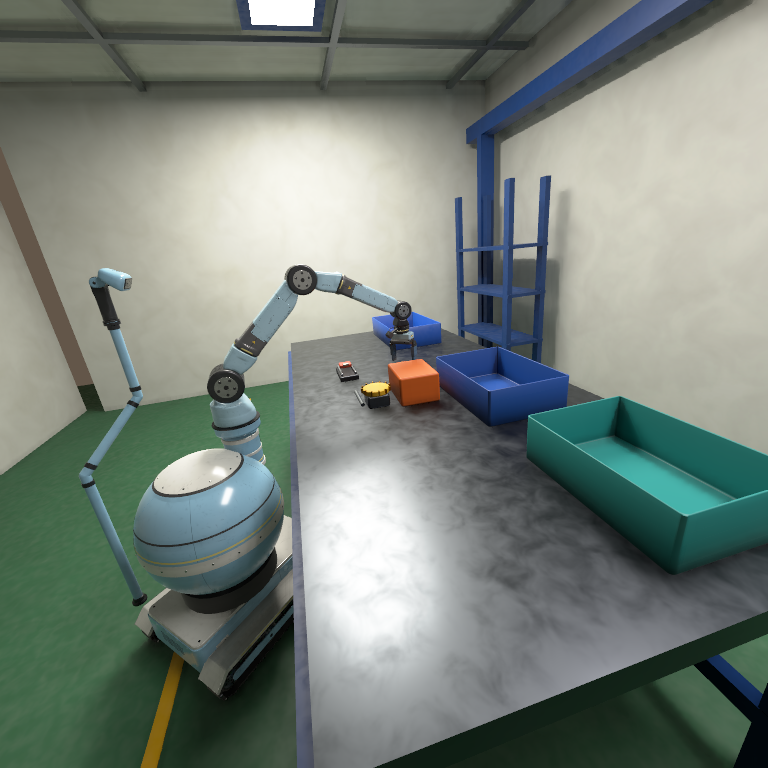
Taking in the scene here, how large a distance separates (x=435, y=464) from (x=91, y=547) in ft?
7.282

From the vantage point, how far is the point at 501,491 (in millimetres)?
885

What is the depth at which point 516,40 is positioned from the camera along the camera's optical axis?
3354mm

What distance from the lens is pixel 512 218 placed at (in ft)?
10.362

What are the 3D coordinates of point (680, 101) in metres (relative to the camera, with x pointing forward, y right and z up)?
(2.250, 1.838, 1.751)

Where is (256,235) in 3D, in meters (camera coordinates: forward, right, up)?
(4.028, -1.415, 1.648)

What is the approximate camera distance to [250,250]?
13.319ft

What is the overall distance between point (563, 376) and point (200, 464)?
130.7cm

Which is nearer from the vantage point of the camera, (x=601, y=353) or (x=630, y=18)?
(x=630, y=18)

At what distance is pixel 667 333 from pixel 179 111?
4.714m

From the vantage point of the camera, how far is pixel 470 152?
4314 mm

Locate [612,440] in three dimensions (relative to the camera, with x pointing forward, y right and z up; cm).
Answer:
(104.2, 65.6, -16.2)

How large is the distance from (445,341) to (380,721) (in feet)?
6.606

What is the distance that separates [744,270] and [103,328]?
17.853 ft

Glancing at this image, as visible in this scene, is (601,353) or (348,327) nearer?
(601,353)

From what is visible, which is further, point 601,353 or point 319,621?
point 601,353

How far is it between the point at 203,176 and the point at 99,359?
228.9cm

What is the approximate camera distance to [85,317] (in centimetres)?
386.9

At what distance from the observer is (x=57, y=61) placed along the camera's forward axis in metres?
2.966

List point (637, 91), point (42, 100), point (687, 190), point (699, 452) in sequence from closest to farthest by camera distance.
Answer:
point (699, 452) < point (687, 190) < point (637, 91) < point (42, 100)

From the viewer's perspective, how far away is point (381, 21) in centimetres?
287.7

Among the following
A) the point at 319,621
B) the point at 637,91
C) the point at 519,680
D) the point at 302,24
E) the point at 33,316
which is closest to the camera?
the point at 519,680

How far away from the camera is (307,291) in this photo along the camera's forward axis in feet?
4.564
